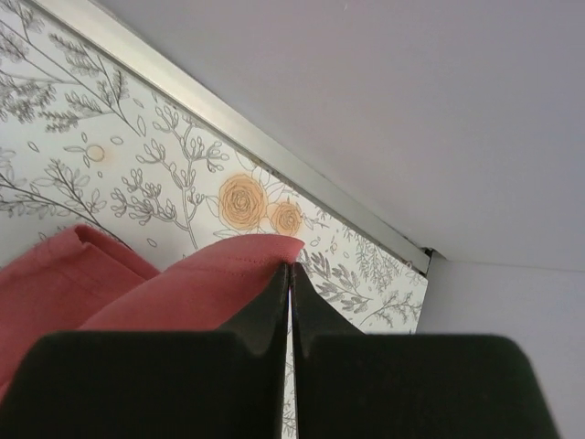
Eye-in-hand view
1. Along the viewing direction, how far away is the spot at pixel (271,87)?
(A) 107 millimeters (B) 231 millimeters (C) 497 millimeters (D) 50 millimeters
(B)
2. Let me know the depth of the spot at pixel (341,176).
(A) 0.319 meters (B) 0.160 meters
(A)
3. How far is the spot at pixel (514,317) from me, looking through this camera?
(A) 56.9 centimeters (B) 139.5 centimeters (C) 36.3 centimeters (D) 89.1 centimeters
(C)
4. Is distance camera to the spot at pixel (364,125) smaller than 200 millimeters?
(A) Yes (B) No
(B)
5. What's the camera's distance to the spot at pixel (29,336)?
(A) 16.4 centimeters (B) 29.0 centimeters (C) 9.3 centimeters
(A)
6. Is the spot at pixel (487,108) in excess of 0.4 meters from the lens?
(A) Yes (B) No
(B)
